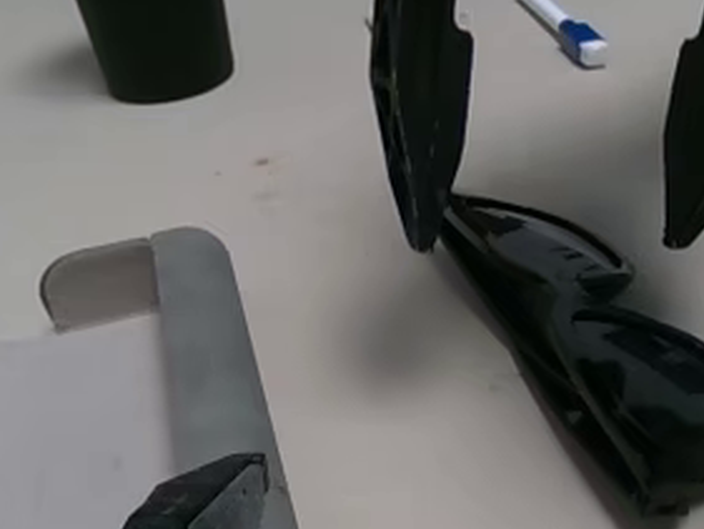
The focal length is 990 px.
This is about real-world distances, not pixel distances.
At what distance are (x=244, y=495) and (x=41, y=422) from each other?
0.565 ft

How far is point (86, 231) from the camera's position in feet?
1.205

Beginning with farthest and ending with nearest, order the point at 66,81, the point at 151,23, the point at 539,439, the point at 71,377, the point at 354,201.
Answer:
1. the point at 66,81
2. the point at 151,23
3. the point at 354,201
4. the point at 71,377
5. the point at 539,439

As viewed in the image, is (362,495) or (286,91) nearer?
(362,495)

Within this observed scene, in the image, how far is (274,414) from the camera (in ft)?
0.854

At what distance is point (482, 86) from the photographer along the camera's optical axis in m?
0.428

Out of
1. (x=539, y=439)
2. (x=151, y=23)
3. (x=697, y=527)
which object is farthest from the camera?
(x=151, y=23)

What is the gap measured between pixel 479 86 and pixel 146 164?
0.143 meters

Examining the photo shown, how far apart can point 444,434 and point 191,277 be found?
3.31 inches

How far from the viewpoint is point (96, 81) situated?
0.500 meters

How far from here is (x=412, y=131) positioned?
21.5cm

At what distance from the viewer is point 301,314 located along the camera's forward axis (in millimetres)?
300

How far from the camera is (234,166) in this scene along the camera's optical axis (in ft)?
1.297

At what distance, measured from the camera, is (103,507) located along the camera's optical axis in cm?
23.9

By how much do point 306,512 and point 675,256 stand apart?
143 mm

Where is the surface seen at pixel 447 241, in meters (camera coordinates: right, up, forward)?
(0.030, 0.006, 0.309)

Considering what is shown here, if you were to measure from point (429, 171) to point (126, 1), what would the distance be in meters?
0.263

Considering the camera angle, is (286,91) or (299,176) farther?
(286,91)

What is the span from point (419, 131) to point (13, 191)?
0.240 meters

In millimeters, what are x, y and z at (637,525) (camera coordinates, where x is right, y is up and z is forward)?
(63, -58, 207)

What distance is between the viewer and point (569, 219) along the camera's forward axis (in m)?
0.325

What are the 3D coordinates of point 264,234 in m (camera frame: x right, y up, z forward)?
(-0.029, 0.009, 0.345)
